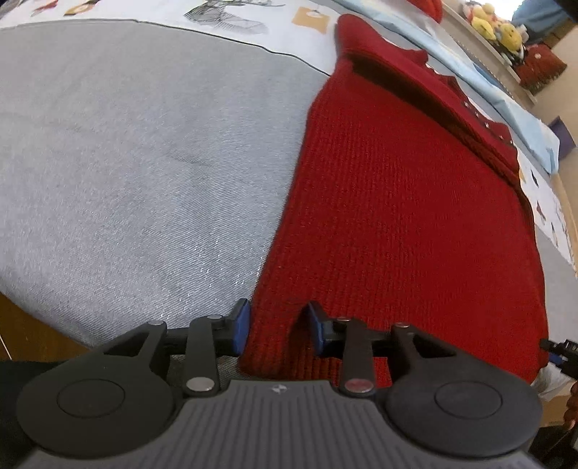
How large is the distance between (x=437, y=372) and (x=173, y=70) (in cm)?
30.1

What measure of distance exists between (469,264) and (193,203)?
0.25 m

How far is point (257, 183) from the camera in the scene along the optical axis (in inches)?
7.82

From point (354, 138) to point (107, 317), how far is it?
0.25m

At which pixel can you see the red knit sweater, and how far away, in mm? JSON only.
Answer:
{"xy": [397, 217], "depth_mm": 212}

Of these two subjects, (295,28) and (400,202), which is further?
(295,28)

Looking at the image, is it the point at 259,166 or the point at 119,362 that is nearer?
the point at 119,362

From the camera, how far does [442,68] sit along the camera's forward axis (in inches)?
20.09

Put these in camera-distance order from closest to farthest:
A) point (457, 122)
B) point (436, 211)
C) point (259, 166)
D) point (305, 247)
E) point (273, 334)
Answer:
point (273, 334)
point (305, 247)
point (259, 166)
point (436, 211)
point (457, 122)

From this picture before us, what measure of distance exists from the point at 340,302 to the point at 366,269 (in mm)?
32

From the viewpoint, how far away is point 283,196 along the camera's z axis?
0.662ft

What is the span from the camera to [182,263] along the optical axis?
161mm

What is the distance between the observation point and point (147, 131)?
0.604 ft

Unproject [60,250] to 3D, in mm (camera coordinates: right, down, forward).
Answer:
(-149, 6, 135)

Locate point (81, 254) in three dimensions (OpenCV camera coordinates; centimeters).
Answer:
(-13.1, 0.9, 14.0)

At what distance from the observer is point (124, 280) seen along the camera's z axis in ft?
0.48

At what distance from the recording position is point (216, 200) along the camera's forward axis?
0.18 m

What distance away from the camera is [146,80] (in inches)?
7.89
